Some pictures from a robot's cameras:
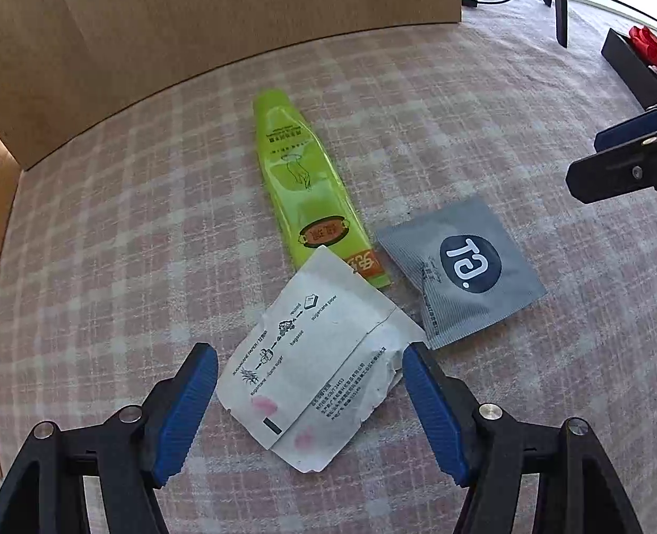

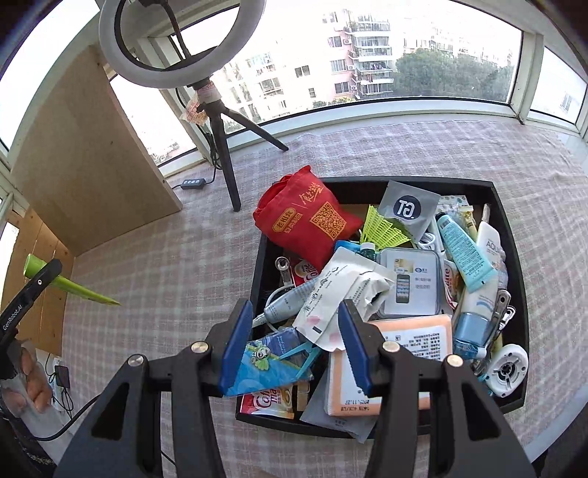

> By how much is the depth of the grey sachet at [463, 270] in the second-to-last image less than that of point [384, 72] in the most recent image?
17.9 centimetres
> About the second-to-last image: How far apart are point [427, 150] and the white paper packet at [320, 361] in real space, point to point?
14.8 centimetres
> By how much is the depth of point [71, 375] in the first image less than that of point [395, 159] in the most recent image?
17.4 centimetres
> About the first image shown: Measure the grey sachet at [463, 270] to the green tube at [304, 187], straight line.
9.7 centimetres
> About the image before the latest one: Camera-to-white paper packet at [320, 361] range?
14.2 centimetres
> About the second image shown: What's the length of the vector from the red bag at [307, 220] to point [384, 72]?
38.3 centimetres
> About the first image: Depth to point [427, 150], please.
19.8 centimetres
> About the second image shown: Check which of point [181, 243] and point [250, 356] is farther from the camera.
point [181, 243]
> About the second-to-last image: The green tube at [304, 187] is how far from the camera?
18.0 centimetres
